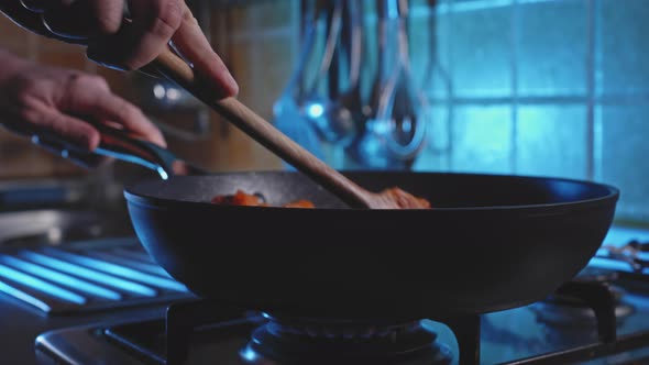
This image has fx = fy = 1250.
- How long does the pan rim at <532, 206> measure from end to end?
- 27.3cm.
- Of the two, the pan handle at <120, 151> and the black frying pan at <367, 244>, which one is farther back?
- The pan handle.
